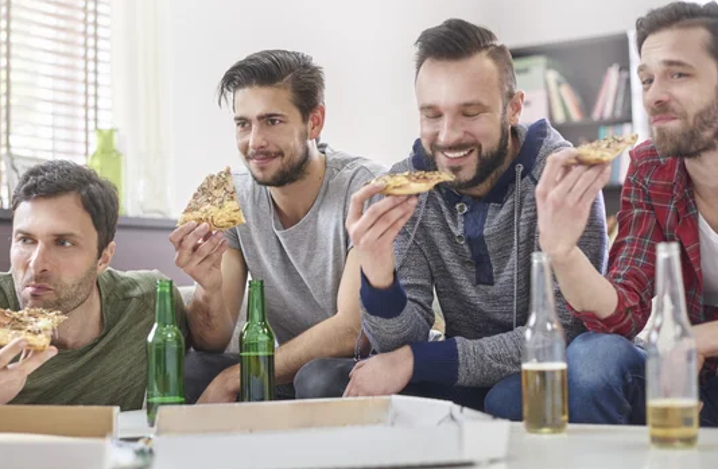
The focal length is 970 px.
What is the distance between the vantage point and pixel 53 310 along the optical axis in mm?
2196

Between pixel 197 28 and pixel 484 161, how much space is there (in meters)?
2.63

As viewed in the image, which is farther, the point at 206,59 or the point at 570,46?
the point at 570,46

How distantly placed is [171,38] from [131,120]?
0.47 m

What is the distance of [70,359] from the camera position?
221 centimetres

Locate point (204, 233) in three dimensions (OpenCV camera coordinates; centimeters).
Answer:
(-38, 0, 235)

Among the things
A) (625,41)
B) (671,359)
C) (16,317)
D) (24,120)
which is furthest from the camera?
(625,41)

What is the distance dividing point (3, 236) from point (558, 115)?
3.38m

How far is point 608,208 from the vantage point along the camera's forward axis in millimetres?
5481

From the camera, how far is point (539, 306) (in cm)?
143

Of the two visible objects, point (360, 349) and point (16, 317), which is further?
point (360, 349)

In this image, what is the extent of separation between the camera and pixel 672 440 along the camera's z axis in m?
1.26

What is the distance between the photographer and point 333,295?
2.71m

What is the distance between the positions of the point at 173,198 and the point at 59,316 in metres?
2.44

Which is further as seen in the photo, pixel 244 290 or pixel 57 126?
pixel 57 126

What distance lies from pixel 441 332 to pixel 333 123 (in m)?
2.78

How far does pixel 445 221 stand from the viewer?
2.38 meters

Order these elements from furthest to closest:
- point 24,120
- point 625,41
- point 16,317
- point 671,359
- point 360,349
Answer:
1. point 625,41
2. point 24,120
3. point 360,349
4. point 16,317
5. point 671,359

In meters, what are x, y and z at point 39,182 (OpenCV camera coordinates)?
(-0.76, -0.12, 2.30)

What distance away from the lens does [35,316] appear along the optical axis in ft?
6.54

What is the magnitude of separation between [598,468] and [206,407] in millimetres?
526

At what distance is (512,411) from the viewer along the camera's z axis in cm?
207

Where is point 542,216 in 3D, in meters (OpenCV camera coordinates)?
(0.34, -0.03, 1.82)
